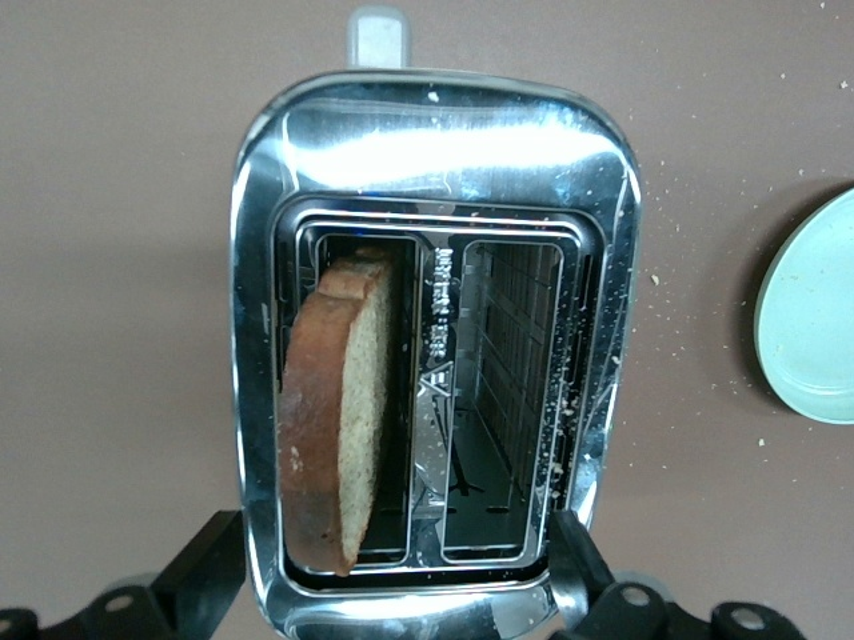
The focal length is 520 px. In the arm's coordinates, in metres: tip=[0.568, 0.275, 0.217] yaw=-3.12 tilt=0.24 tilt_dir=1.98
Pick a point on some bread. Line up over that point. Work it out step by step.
Bread: at (334, 400)
Where the gripper would land: (394, 443)
Gap right in the image ~ -0.017 m
Gap up in the image ~ 0.043 m
Image right, in the arm's axes = (cos(yaw), sin(yaw)) = (cos(-3.12), sin(-3.12)) = (-1.000, -0.022)
Image up, in the arm's axes = (-sin(yaw), cos(yaw)) = (0.022, -1.000)
Move = gap right * image right + gap up * image up = -0.017 * (-1.000, -0.022) + 0.043 * (0.022, -1.000) = (0.018, -0.043) m
Target = tip + move = (0.568, 0.275) + (0.018, -0.043) = (0.586, 0.232) m
Length of the move = sqrt(0.018**2 + (-0.043)**2) = 0.047 m
Lined up to begin with (within 0.02 m)? 0.047 >= 0.02, so no
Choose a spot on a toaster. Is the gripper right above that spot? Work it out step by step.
Toaster: at (497, 183)
Where the gripper would land: (394, 443)
Gap right in the image ~ 0.038 m
Gap up in the image ~ 0.101 m
Image right, in the arm's axes = (cos(yaw), sin(yaw)) = (cos(-3.12), sin(-3.12)) = (-1.000, -0.022)
Image up, in the arm's axes = (-sin(yaw), cos(yaw)) = (0.022, -1.000)
Move = gap right * image right + gap up * image up = 0.038 * (-1.000, -0.022) + 0.101 * (0.022, -1.000) = (-0.036, -0.102) m
Target = tip + move = (0.568, 0.275) + (-0.036, -0.102) = (0.532, 0.173) m
Length of the move = sqrt((-0.036)**2 + (-0.102)**2) = 0.108 m
Lined up (within 0.02 m)? 0.108 >= 0.02, so no
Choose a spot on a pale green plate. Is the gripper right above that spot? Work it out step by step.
Pale green plate: at (805, 312)
Where the gripper would land: (394, 443)
Gap right in the image ~ 0.325 m
Gap up in the image ~ -0.009 m (measured parallel to the ground, though from here the point appears above the landing spot)
Image right, in the arm's axes = (cos(yaw), sin(yaw)) = (cos(-3.12), sin(-3.12)) = (-1.000, -0.022)
Image up, in the arm's axes = (-sin(yaw), cos(yaw)) = (0.022, -1.000)
Move = gap right * image right + gap up * image up = 0.325 * (-1.000, -0.022) + (-0.009) * (0.022, -1.000) = (-0.325, 0.002) m
Target = tip + move = (0.568, 0.275) + (-0.325, 0.002) = (0.243, 0.277) m
Length of the move = sqrt((-0.325)**2 + 0.002**2) = 0.325 m
Lined up (within 0.02 m)? 0.325 >= 0.02, so no
